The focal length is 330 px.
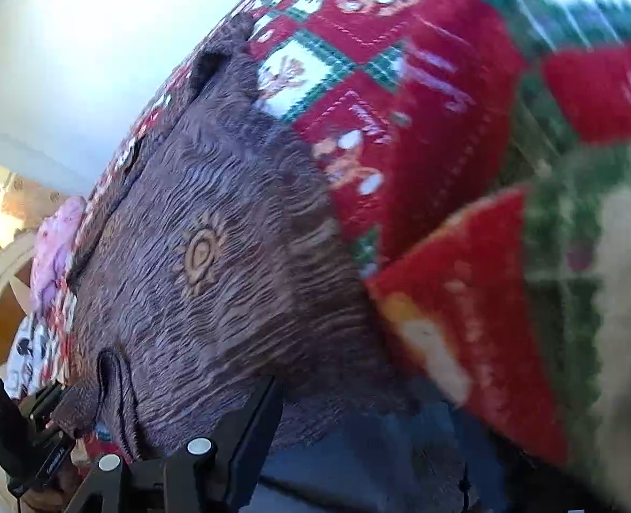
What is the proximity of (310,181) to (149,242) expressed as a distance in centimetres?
15.0

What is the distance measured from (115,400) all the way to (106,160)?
8.983 ft

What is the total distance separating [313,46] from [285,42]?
1.39 inches

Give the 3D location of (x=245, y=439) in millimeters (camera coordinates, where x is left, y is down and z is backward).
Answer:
(21, 49, -78)

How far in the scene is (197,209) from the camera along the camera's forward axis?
0.180 m

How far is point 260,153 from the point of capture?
0.159m

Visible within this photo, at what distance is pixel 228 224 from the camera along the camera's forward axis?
15.5 centimetres

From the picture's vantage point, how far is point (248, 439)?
0.258ft

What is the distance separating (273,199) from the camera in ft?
0.456

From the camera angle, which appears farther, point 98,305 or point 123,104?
point 123,104

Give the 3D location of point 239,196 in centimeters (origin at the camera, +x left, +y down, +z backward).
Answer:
(3.7, -3.0, -15.6)

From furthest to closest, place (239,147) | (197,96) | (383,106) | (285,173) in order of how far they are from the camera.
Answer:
(197,96), (239,147), (285,173), (383,106)

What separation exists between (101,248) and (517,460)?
16.79 inches

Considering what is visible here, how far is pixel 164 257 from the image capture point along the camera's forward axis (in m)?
0.195

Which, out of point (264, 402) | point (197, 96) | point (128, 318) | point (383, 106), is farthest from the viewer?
point (197, 96)

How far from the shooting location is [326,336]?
0.366ft

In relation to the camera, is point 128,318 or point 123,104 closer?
point 128,318

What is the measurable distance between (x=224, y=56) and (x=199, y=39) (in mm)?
2286

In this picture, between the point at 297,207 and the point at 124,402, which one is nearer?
the point at 297,207

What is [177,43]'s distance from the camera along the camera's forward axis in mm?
1843

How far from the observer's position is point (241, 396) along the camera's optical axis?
125 millimetres

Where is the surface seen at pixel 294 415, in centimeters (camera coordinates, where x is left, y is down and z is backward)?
(1.0, 6.4, -12.3)

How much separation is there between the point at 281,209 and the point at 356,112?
0.052 m
